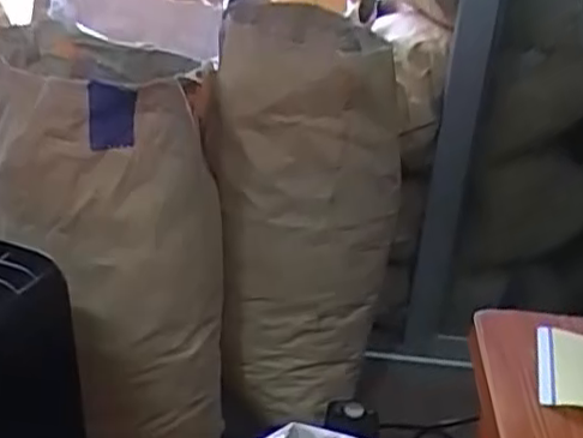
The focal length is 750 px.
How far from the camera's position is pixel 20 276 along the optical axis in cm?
61.5

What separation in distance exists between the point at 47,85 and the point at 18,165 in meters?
0.094

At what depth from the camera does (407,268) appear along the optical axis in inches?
54.51

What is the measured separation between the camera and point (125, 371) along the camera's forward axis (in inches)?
38.71

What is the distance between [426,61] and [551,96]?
212 mm

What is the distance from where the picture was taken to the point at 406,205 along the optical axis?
127.7 cm

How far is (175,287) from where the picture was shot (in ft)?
3.117

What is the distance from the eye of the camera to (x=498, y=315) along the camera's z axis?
2.003 ft

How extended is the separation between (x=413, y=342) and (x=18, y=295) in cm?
96.4

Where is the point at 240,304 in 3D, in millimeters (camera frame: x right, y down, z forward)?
(-78, 130, 1134)

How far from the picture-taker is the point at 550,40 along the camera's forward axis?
3.776 ft

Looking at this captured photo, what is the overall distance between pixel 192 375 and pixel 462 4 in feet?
2.096

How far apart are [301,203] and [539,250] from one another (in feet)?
1.665

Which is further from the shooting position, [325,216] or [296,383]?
[296,383]

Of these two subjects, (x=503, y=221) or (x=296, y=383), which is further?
(x=503, y=221)

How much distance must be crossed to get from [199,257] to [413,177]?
435 mm

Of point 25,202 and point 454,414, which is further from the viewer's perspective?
point 454,414

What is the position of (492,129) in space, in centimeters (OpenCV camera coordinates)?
(32.7, -14.6, 122.5)

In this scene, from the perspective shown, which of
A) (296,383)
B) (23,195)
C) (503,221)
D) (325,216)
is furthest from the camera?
(503,221)

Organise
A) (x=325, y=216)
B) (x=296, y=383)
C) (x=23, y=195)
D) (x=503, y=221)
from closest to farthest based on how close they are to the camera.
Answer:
1. (x=23, y=195)
2. (x=325, y=216)
3. (x=296, y=383)
4. (x=503, y=221)

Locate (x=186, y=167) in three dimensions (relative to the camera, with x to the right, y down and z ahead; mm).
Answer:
(-124, -61, 884)

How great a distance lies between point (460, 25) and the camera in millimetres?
1052

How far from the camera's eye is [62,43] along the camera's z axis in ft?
3.651
